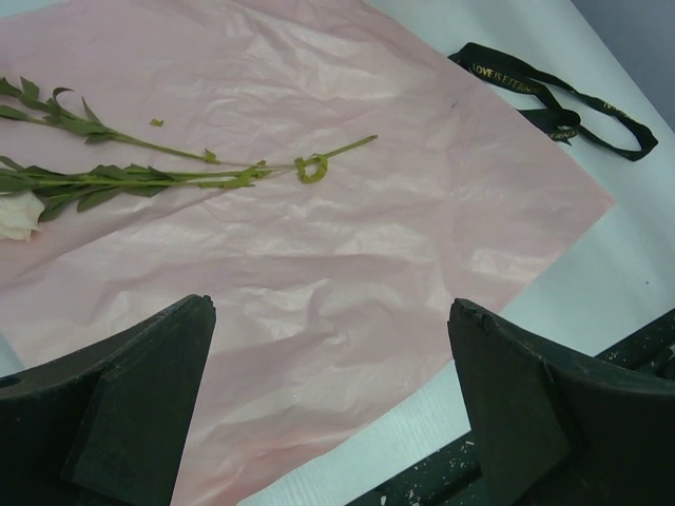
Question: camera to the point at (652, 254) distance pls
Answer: 53.3 cm

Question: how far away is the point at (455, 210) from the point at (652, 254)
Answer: 29.3 cm

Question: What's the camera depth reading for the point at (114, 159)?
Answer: 37.6 cm

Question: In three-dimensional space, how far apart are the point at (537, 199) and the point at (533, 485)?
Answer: 43.3 cm

